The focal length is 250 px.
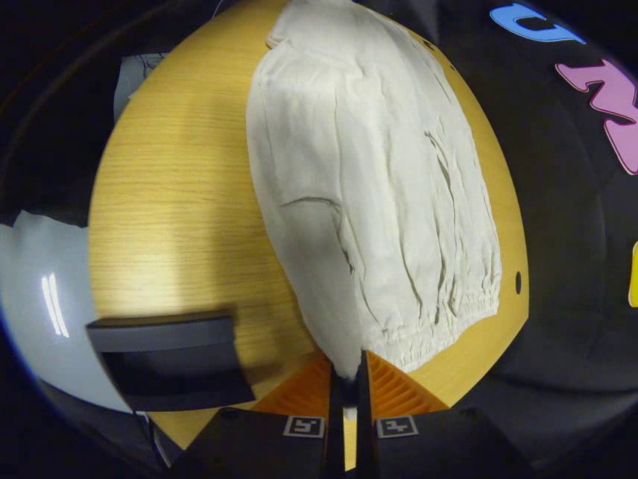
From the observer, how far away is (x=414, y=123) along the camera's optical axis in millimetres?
210

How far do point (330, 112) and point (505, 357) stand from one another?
78.2 cm

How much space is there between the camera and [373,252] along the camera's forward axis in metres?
0.160

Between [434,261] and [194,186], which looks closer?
[194,186]

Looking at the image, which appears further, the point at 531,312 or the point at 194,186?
the point at 531,312

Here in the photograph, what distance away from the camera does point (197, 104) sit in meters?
0.125

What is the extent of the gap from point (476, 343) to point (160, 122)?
1.401 ft

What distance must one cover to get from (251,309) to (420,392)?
0.103 meters

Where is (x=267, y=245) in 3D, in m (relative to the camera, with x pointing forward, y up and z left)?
(0.140, -0.004, 0.031)

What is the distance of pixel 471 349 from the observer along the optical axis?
0.239 metres

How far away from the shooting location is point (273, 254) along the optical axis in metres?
0.141

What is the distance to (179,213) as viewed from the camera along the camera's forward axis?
0.117 meters

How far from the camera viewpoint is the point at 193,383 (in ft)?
0.313

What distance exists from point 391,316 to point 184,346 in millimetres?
140

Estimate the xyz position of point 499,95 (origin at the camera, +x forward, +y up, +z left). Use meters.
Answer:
(0.438, 0.510, -0.526)

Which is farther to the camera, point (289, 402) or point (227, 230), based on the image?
point (227, 230)

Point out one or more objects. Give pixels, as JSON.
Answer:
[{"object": "wrinkles", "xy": [429, 197]}]

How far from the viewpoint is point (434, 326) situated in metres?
0.189
